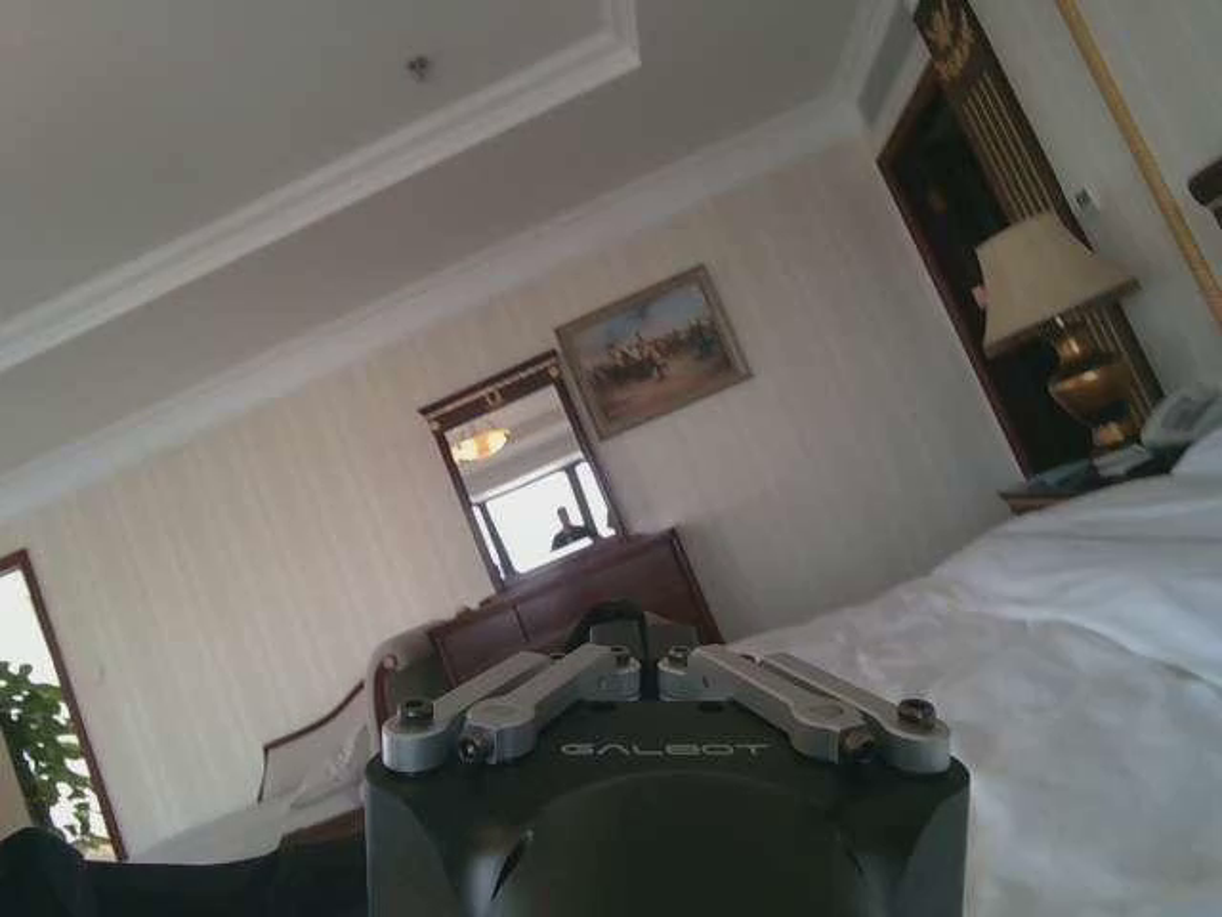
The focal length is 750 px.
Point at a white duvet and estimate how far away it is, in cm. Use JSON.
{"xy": [1062, 640], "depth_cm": 83.9}
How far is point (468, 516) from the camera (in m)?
3.596
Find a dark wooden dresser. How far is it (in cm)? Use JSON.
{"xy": [642, 568], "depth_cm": 306.8}
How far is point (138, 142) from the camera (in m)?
2.248
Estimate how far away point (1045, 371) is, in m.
3.221
